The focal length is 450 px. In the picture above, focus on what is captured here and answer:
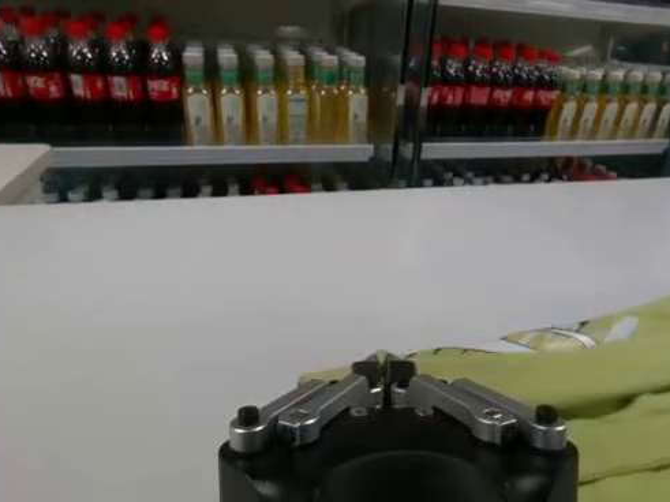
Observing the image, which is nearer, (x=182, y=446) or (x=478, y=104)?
(x=182, y=446)

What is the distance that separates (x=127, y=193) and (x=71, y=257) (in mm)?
787

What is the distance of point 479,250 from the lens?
0.457 m

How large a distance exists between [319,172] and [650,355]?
3.514 ft

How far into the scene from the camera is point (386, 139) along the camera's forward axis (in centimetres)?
104.3

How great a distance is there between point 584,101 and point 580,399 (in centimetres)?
122.9

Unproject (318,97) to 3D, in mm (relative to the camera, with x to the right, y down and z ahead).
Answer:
(-37, -352, 1043)

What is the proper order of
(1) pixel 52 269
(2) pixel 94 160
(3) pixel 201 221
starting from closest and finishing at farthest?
(1) pixel 52 269
(3) pixel 201 221
(2) pixel 94 160

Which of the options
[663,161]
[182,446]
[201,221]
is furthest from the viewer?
[663,161]

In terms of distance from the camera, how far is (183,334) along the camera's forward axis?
0.318 metres

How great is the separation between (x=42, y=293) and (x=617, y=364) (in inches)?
16.39

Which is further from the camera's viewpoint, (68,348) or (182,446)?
(68,348)

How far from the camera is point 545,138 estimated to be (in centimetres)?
126.0

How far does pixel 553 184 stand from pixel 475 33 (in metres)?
0.907

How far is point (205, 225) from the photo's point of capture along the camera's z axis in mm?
476

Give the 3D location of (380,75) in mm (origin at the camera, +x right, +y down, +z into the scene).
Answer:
(105, -405, 1043)

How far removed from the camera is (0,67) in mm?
856

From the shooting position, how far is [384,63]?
3.337 ft

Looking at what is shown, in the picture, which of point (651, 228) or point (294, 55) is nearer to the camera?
point (651, 228)

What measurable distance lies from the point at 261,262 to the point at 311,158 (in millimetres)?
684

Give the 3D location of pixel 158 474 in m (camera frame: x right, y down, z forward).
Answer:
(-0.086, 0.109, 0.221)

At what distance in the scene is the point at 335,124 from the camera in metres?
1.083

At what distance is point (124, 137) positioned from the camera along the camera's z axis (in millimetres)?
968
